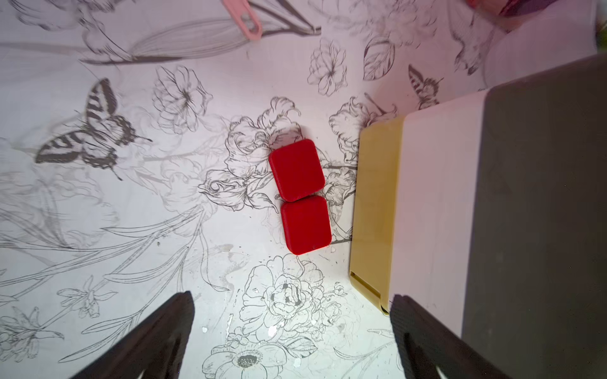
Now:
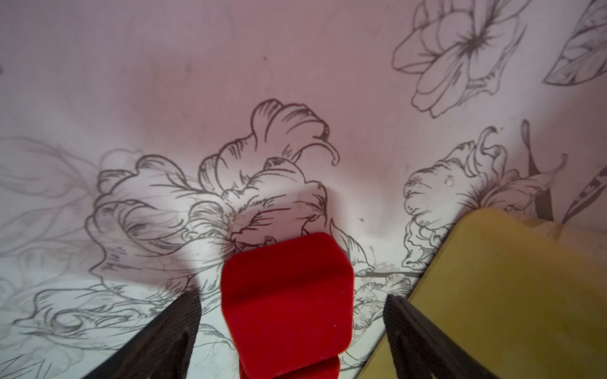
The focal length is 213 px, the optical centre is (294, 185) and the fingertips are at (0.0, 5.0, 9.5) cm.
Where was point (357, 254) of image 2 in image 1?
[321, 155]
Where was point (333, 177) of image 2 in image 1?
[300, 120]
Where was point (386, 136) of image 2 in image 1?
[314, 104]
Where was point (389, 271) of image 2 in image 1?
[339, 165]
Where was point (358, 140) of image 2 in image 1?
[305, 106]
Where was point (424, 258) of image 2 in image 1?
[354, 158]
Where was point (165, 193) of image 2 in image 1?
[247, 129]
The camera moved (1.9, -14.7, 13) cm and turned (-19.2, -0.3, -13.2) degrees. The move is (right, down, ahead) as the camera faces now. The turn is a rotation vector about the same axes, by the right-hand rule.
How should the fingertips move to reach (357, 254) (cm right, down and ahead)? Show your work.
In image 1: (321, 155)
Lens distortion: small
Corrected for the turn = (321, 155) rotated by (19.2, 0.3, 13.2) degrees = (341, 84)
Shift in y = 84 - 254 = -170 px
Pixels from centre = 84 - 185 = -101 px
Depth = (focal length × move down - pixels from centre × move ahead) / shift = (213 × (-14.7) - (-101) × 13) / (-170) = (-3131.1 - (-1313)) / (-170) = -1818.1 / (-170) = 10.7 cm
Right of the camera ≈ 3.2 cm
Down from the camera ≈ 3.2 cm
From the fingertips = (right, down, depth) - fingertips = (3.2, 3.2, 10.7) - (0.0, 5.0, 9.5) = (3.2, -1.8, 1.2) cm
If I closed now, would that point be between the fingertips? no
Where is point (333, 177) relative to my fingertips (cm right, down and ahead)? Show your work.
In image 1: (300, 120)
Lens distortion: small, but non-square pixels can throw off triangulation
Estimated depth ≈ 8.9 cm
Right of the camera = (x - centre x) × depth / focal length = (333 - 294) × 8.9 / 213 = 1.6 cm
Down from the camera = (y - centre y) × depth / focal length = (177 - 185) × 8.9 / 213 = -0.3 cm
From the fingertips = (right, down, depth) - fingertips = (1.6, -0.3, 8.9) - (0.0, 5.0, 9.5) = (1.6, -5.3, -0.6) cm
If I closed now, would that point be between the fingertips? no
